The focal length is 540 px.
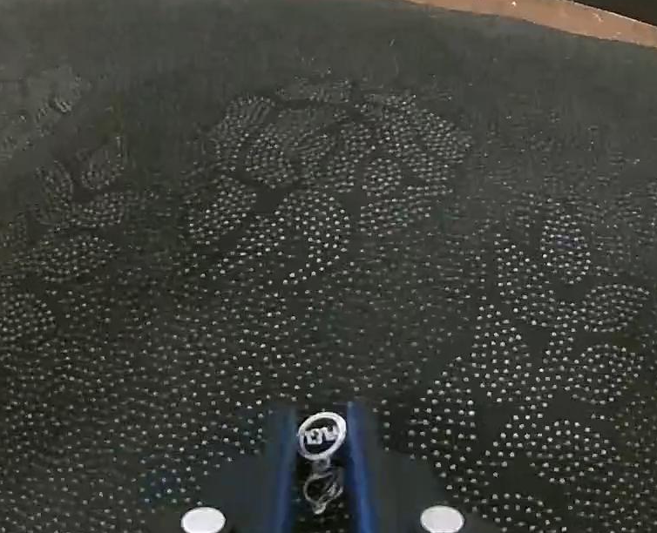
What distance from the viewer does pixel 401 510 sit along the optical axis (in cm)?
8.2

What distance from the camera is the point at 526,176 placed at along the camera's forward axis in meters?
0.178

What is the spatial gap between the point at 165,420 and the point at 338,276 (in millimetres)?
63

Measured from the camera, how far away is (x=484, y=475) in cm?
11.9

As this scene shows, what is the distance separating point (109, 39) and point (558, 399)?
0.260 metres

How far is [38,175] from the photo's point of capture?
18.4 centimetres

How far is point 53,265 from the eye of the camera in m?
0.158

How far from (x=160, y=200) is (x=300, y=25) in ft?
0.409

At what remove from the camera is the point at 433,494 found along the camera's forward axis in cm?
8.7

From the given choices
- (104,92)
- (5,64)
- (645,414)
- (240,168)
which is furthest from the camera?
(5,64)

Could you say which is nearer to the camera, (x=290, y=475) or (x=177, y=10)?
(x=290, y=475)

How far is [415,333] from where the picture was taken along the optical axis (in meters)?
0.143

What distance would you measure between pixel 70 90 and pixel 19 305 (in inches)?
4.65

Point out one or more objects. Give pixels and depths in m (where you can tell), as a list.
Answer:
- small silver ring pendant [321,435]
- cloth [407,207]: 0.169 m

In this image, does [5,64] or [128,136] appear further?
[5,64]

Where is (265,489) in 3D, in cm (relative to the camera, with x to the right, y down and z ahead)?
(-1.1, 3.9, 8.7)

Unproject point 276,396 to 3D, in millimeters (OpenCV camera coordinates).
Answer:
(-13, 33, 133)

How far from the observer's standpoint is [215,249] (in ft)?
0.526
